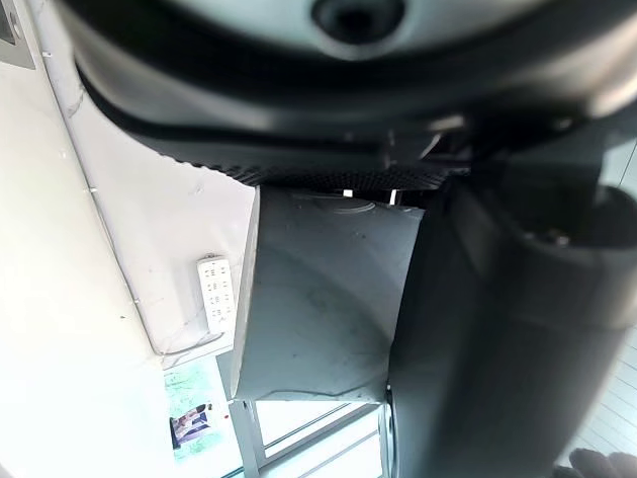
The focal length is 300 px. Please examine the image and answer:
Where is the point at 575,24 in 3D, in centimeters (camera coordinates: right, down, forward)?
(3.0, -2.5, 3.5)

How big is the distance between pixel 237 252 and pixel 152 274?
0.205 meters

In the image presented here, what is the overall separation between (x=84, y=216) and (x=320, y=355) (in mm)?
679

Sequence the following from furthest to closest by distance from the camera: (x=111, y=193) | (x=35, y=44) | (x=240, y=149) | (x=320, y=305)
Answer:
(x=111, y=193) > (x=35, y=44) > (x=320, y=305) > (x=240, y=149)

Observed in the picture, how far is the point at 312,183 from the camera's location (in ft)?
0.263

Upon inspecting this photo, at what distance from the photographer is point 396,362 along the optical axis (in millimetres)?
75

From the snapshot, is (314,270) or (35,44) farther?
(35,44)

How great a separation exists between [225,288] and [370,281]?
0.806m

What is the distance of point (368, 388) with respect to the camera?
0.268 feet

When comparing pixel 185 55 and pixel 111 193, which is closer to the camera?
pixel 185 55

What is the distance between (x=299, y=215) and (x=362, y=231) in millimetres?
18

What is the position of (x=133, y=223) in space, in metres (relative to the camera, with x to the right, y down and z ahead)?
(-0.398, -0.033, 0.679)

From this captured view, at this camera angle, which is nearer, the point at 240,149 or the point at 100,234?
the point at 240,149

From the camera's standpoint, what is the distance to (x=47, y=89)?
534 mm

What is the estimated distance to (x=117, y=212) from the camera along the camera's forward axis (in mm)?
655

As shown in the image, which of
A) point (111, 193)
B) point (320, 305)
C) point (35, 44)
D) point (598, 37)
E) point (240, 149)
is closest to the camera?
point (598, 37)

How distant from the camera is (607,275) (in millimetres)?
38

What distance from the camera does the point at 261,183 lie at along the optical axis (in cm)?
8.3

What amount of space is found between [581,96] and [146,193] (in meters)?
0.749

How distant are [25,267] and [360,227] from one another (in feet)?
1.202

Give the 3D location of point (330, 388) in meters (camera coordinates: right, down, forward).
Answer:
(0.003, 0.042, 0.082)

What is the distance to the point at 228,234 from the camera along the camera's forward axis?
800 millimetres

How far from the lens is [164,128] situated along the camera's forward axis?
5.5 cm
